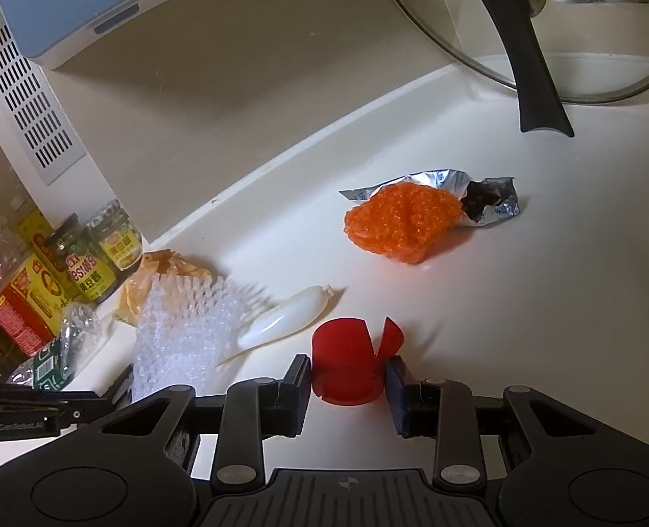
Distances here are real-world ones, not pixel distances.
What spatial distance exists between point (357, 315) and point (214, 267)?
7.60 inches

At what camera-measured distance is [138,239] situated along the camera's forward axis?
49.6 cm

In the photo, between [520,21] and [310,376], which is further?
[520,21]

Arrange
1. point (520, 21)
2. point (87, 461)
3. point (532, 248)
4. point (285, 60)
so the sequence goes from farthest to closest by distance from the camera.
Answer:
point (285, 60) > point (520, 21) > point (532, 248) > point (87, 461)

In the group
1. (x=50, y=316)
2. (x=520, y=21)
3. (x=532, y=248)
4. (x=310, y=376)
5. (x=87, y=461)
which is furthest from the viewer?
(x=50, y=316)

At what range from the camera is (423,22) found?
38.8cm

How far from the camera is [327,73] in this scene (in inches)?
15.00

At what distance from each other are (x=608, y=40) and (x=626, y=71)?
0.039 meters

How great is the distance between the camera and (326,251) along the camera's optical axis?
312 millimetres

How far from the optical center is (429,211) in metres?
0.223

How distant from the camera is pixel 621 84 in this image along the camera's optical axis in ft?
0.899

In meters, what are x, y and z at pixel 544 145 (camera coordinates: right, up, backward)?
(0.201, 0.110, -0.296)

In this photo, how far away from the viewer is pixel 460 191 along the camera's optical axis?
0.769ft

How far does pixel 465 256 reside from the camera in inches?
9.18

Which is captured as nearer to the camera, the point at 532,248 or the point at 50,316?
the point at 532,248

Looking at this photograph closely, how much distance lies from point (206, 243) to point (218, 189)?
55 millimetres

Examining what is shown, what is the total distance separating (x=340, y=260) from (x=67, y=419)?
239 mm

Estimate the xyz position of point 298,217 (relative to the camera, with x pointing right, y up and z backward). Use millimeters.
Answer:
(-27, 47, -389)

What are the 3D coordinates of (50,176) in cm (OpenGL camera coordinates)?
(-41.8, 13.3, -45.8)

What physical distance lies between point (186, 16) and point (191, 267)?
24.4 centimetres

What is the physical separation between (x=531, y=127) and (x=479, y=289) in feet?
0.740

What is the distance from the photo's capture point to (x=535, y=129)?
1.054 ft
